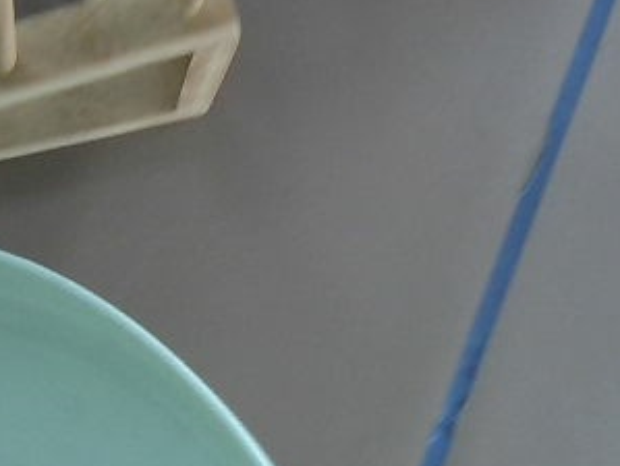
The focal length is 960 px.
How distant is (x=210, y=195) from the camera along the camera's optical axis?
397 mm

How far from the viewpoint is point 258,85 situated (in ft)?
1.347

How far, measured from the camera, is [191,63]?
1.145 ft

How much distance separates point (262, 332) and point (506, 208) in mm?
125

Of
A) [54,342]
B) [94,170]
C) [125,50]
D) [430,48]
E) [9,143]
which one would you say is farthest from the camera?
[430,48]

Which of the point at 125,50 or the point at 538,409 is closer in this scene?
the point at 125,50

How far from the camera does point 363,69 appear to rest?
1.393 feet

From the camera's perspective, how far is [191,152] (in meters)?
0.398

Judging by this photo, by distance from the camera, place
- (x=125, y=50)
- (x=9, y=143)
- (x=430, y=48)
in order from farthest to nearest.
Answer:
(x=430, y=48) → (x=9, y=143) → (x=125, y=50)

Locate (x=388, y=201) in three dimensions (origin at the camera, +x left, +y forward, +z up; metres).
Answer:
(-0.034, 0.417, 0.013)

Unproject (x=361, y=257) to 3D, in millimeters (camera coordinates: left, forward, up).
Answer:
(-22, 409, -11)

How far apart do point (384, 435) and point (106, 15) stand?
200mm

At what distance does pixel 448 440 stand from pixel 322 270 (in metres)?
0.089

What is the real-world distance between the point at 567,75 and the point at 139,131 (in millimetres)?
199

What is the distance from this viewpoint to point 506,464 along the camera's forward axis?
407mm

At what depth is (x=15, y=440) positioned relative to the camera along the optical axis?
19.2cm

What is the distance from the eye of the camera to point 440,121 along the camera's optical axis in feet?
1.410

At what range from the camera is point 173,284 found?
386 mm

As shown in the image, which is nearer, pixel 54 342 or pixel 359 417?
pixel 54 342

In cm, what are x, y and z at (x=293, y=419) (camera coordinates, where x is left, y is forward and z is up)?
(0.7, 38.9, -7.6)

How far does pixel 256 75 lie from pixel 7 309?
23.9 cm

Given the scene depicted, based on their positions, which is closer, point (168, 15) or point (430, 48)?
point (168, 15)

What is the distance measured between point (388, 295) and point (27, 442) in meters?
0.236
